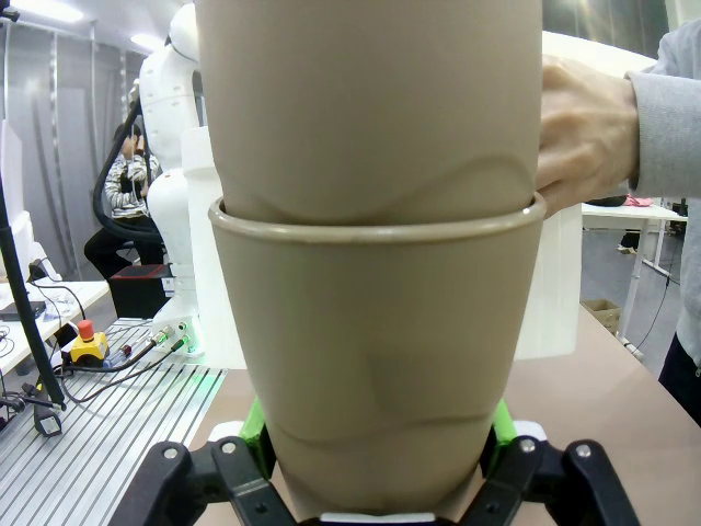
Estimate the distance from the camera to the spot at [599, 125].
(1) 1.38 m
(2) 0.69 m
(3) 0.35 m
(4) 0.17 m
4
Looking at this photo, what's the depth of the spot at [80, 98]?
(1) 2.00 m
(2) 1.30 m
(3) 3.06 m
(4) 4.69 m
3
Compute the depth of the spot at [95, 243] in camera coordinates.
(1) 2.50 m
(2) 4.12 m
1
The spot at [590, 294] is how far from the spot at [67, 251]?
(1) 9.47 m
(2) 1.48 m
(3) 2.75 m
(4) 5.10 m
4
Which sits closer to the camera, the spot at [190, 461] or the spot at [371, 255], in this frame?
(1) the spot at [190, 461]
(2) the spot at [371, 255]
2
